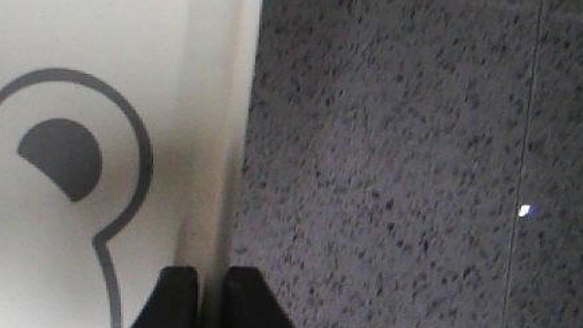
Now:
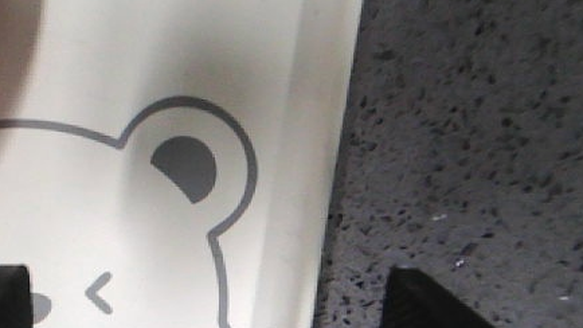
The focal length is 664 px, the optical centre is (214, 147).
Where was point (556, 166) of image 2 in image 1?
[339, 318]
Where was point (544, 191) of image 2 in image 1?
out of view
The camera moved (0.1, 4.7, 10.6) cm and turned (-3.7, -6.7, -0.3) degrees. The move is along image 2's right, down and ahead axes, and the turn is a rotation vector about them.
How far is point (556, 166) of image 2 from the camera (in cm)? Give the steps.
Same point in image 1: (339, 318)
Lens distortion: small
Corrected for the turn = (339, 318) rotated by (3.7, 6.7, 0.3) degrees = (418, 278)
Shift in x = 418 - 556 = -138 px
Pixels from centre = 418 - 214 = 204 px
Depth = (focal length · move right - pixels from centre · move ahead) / shift = (664 · 0.1 - 204 · 10.6) / (-138) = (66.4 - 2162.4) / (-138) = -2096 / (-138) = 15.2 cm
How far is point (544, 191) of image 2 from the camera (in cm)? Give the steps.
Same point in image 1: out of view, so can't triangulate
Depth by eye ≈ 15.3 cm
